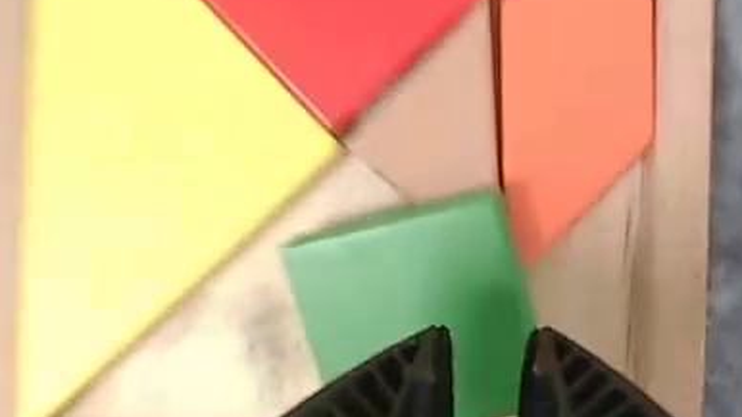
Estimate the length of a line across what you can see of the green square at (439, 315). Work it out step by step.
Physical size: about 3.7 cm
Edges: (311, 352), (526, 291)
Size in pixels = sqrt((526 - 311)^2 + (352 - 291)^2) = 223 px
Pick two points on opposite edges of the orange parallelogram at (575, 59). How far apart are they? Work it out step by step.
Physical size: about 2.7 cm
Edges: (498, 59), (654, 59)
Size in pixels = 654 - 498 = 156 px
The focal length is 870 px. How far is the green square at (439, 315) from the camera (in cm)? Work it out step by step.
Depth = focal length * physical size / size in pixels = 870 * 3.7 / 223 = 14.4 cm
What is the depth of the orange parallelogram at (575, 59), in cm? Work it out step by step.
Depth = focal length * physical size / size in pixels = 870 * 2.7 / 156 = 15.1 cm
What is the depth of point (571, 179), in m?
0.153
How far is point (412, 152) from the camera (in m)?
0.155
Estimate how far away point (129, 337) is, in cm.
14.9
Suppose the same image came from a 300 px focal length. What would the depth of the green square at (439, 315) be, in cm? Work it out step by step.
Depth = focal length * physical size / size in pixels = 300 * 3.7 / 223 = 5.0 cm
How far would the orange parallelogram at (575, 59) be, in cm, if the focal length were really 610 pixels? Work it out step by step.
Depth = focal length * physical size / size in pixels = 610 * 2.7 / 156 = 10.6 cm
